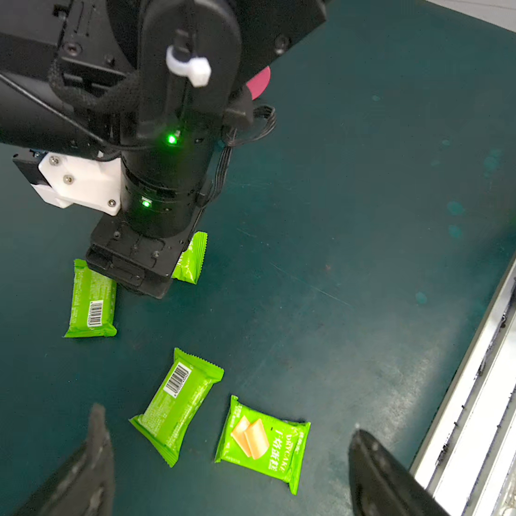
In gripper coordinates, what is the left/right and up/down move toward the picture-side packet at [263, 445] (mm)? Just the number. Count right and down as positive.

(27, 155)

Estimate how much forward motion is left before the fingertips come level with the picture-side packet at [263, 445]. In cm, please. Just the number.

11.1

